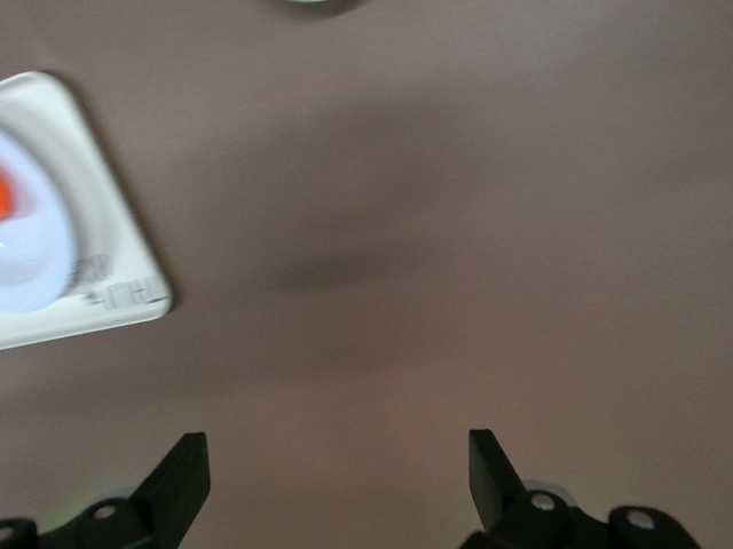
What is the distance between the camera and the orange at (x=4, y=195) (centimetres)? 46.3 cm
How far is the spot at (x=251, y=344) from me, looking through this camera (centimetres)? 50.8 cm
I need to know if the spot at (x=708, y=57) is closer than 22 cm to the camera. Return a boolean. False
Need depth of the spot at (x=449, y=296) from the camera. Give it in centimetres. 43.9 cm
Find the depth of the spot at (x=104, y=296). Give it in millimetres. 512 mm
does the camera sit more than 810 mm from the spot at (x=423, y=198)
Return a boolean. False
